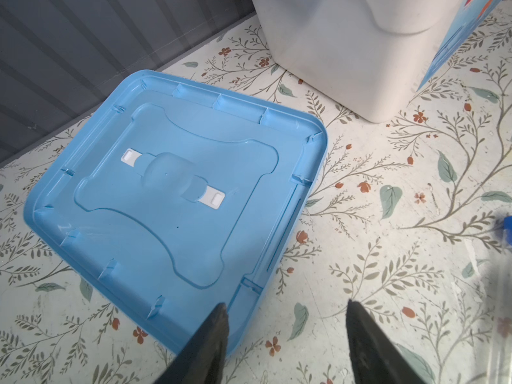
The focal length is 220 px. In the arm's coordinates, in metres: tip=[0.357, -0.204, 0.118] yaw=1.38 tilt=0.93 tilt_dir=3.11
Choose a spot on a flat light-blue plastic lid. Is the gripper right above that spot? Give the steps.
Flat light-blue plastic lid: pixel (164, 204)
Going straight down, the gripper lands at: (309, 309)
Gap right in the picture ≈ -0.158 m
Gap up in the picture ≈ 0.101 m
Picture right, in the arm's axes = (cos(yaw), sin(yaw)) = (cos(1.38), sin(1.38)) = (0.190, 0.982)
Picture up, in the arm's axes = (-sin(yaw), cos(yaw)) = (-0.982, 0.190)
Move = gap right × picture right + gap up × picture up = -0.158 × (0.190, 0.982) + 0.101 × (-0.982, 0.190) = (-0.129, -0.136) m
Goal = tip + move = (0.357, -0.204) + (-0.129, -0.136) = (0.228, -0.340) m
Length of the move = √((-0.129)² + (-0.136)²) = 0.187 m
Lined up (within 0.02 m)? 0.187 ≥ 0.02, so no
